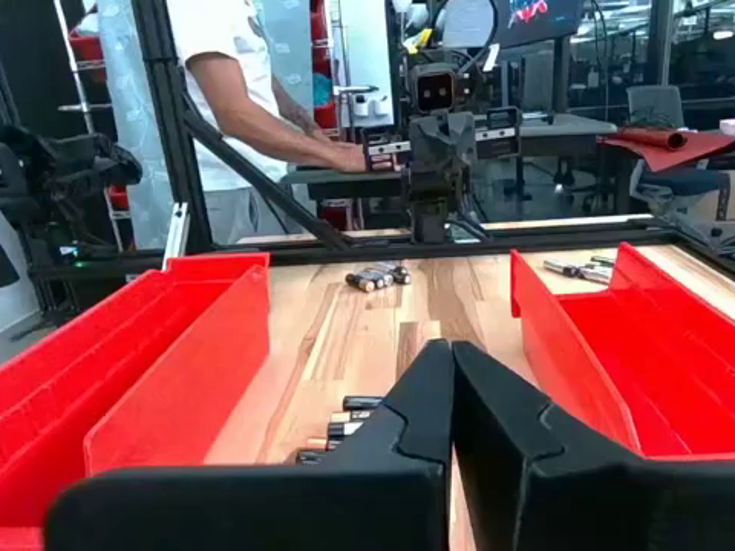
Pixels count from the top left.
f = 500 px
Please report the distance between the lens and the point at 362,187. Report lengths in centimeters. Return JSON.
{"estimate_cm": 117.8}
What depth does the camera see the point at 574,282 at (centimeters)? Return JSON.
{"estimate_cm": 61.3}
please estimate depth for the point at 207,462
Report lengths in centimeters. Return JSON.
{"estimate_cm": 36.5}
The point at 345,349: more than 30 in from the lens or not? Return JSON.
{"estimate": false}
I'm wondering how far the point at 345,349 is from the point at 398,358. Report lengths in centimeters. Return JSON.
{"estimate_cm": 6.0}
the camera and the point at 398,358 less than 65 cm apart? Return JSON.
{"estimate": true}
